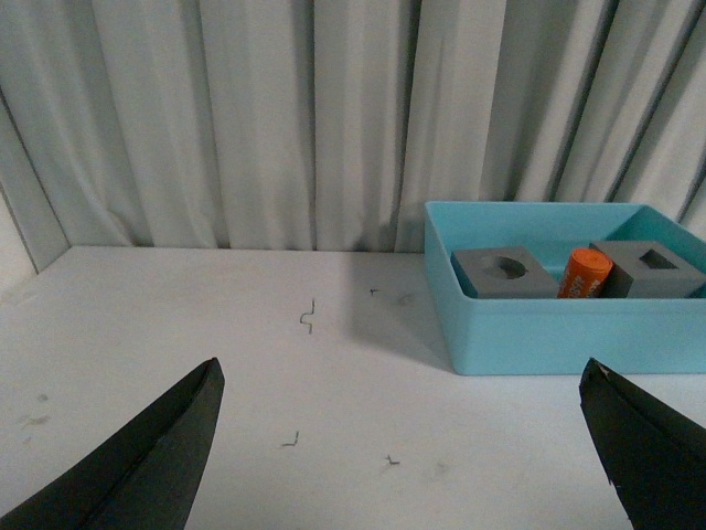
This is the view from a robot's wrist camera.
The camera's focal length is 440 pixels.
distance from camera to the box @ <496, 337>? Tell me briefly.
Looks like 42.9 cm.
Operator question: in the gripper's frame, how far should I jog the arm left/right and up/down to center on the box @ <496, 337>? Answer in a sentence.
Move 13.2 cm right and 20.0 cm down.
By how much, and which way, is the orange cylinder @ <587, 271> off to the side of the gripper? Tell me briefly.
Close to 24.6 cm right.
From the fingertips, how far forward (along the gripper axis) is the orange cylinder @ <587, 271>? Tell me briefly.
33.3 cm or so.
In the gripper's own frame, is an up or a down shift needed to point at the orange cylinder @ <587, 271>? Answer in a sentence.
Shift down.
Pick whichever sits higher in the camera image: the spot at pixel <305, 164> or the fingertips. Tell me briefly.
In the camera image, the spot at pixel <305, 164> appears higher than the fingertips.
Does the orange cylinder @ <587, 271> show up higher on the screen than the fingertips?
Yes.
